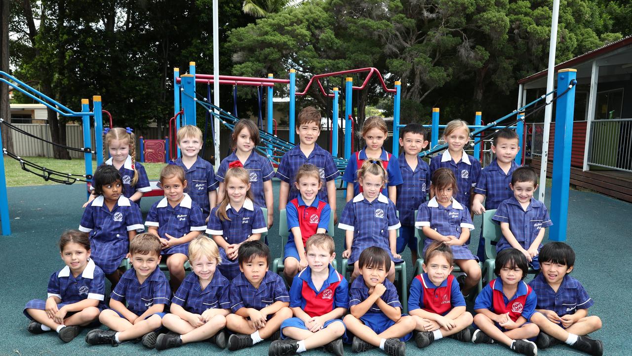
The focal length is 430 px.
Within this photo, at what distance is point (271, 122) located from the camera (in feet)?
26.1

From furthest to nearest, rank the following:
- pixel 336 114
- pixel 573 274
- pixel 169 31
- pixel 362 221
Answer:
pixel 169 31 → pixel 336 114 → pixel 573 274 → pixel 362 221

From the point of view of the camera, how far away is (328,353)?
2.47 metres

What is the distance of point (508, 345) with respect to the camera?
2.52 metres

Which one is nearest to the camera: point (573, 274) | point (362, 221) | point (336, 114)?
point (362, 221)

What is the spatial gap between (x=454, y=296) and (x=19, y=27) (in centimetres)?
2301

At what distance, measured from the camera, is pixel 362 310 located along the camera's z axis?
255 cm

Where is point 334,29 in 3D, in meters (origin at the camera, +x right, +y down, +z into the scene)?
(0.70, -5.72, 16.47)

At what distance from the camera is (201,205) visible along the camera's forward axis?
140 inches

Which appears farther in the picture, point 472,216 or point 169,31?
point 169,31

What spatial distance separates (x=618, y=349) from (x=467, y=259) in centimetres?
95

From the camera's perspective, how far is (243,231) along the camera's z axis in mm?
3080

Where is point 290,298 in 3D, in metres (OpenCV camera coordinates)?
(-0.16, 0.76, 2.68)

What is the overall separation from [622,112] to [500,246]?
10289 millimetres

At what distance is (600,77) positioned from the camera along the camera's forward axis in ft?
37.1

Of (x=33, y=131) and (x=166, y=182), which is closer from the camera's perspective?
(x=166, y=182)

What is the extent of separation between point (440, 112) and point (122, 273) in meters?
18.9

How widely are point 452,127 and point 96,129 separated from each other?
12.3ft

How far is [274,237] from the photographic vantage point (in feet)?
17.0

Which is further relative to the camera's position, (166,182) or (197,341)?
(166,182)

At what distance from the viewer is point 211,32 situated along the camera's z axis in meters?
17.9

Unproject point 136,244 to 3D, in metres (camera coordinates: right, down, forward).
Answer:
(-1.13, 0.42, 2.67)

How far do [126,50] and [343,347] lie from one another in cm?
1817
